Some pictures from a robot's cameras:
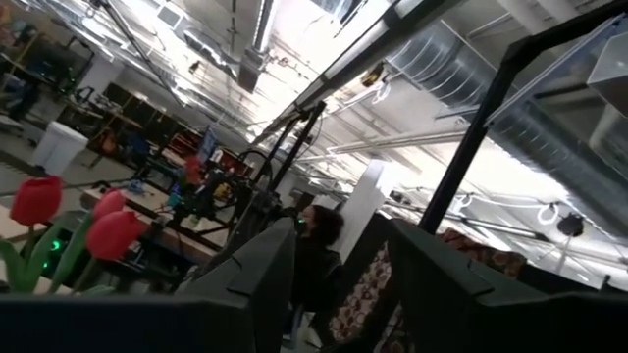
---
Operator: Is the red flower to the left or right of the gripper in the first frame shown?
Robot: Left.
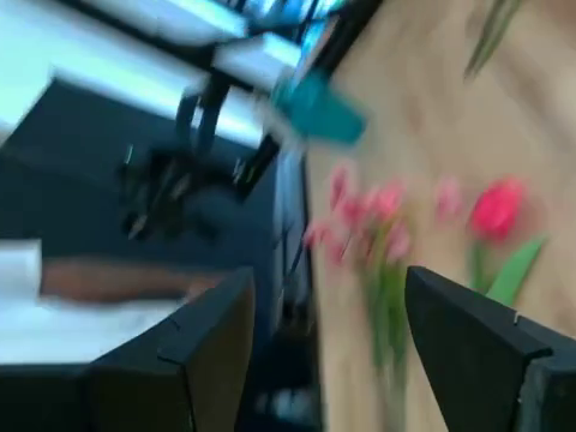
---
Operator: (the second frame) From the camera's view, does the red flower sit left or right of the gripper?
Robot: Right.
